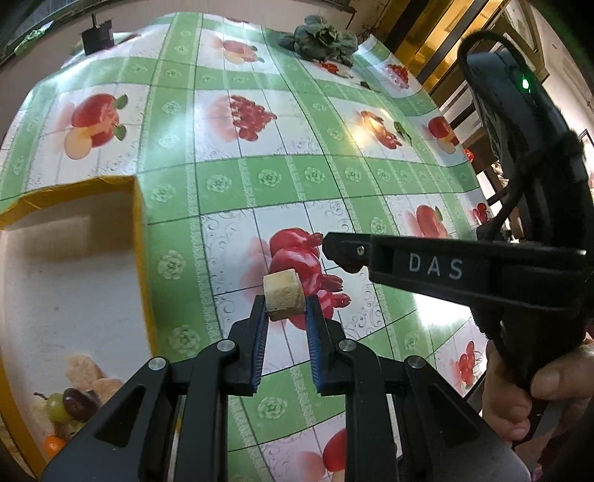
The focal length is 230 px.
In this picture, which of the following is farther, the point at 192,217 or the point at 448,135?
the point at 448,135

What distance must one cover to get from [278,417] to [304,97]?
0.382 m

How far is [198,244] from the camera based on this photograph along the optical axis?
0.568 feet

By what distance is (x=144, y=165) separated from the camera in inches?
7.20

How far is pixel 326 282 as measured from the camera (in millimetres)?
192

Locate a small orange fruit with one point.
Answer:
(53, 445)

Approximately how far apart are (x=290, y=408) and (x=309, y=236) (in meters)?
0.148

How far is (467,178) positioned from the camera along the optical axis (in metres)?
0.341

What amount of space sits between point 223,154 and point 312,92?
20.3 cm

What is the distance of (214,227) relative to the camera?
18.2 cm

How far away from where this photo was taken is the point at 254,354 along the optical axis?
7.3 cm

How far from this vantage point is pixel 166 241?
6.54 inches

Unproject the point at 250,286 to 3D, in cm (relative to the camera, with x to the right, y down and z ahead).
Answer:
(-2.7, 3.3, 17.2)

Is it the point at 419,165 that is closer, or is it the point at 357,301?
the point at 357,301

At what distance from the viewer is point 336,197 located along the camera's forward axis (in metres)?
0.229

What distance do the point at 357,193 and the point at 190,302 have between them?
19.9 cm

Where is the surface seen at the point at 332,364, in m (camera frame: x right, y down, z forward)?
(0.016, 0.042, 0.070)

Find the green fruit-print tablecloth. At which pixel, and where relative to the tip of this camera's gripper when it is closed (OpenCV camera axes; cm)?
[259,178], offset (-2.5, -9.7, 8.0)

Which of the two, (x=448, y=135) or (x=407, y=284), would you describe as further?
(x=448, y=135)
